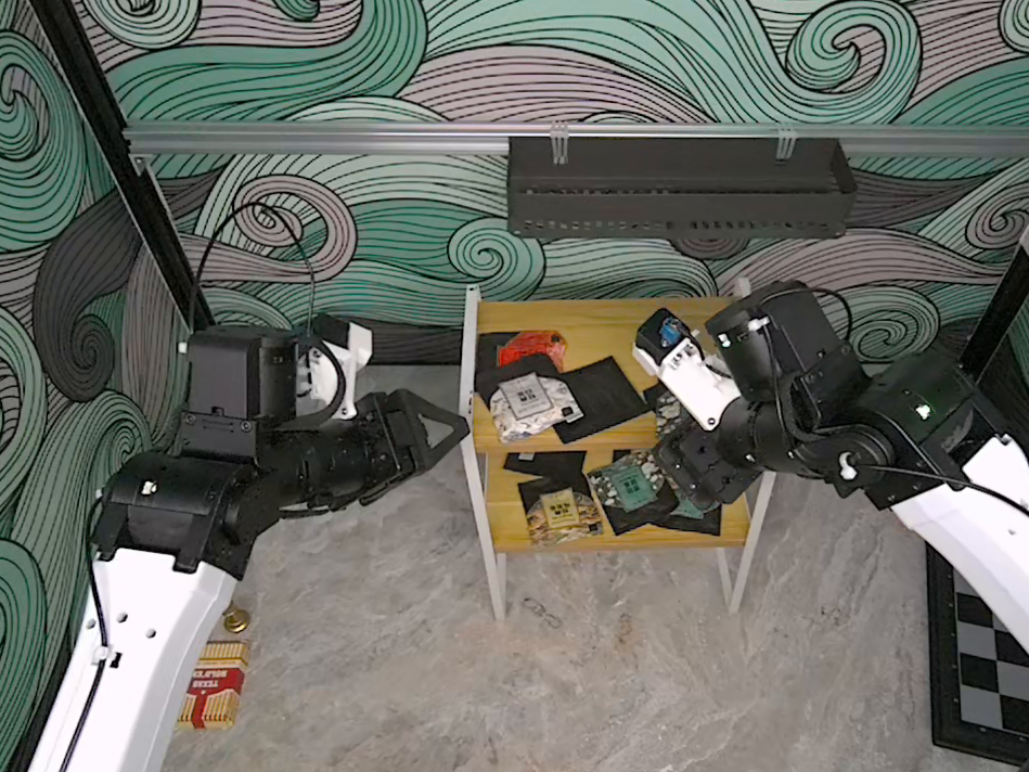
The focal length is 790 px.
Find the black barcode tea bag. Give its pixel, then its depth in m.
(555, 476), 0.901 m
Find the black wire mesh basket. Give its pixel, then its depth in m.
(570, 187), 0.971 m
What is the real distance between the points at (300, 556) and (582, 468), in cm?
40.0
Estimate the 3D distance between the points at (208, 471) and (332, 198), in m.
0.697
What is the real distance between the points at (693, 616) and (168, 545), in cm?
67.2
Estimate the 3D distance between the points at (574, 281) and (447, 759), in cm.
67.0
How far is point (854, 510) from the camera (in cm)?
107.2
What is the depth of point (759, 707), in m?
0.891
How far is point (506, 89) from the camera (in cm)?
95.6
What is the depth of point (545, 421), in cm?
71.8
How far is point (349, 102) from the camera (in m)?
0.956
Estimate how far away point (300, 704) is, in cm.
89.6
